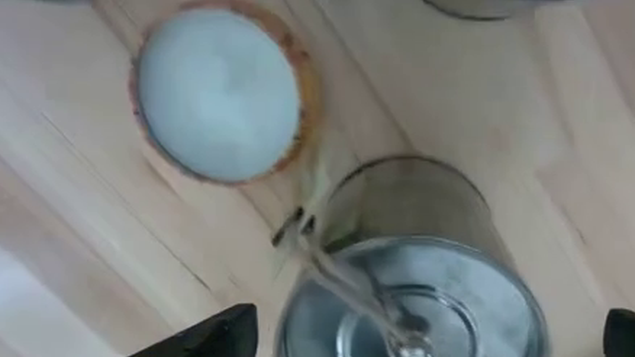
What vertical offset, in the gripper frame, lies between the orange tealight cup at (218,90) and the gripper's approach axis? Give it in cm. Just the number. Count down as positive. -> -4.9
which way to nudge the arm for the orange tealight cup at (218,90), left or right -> left
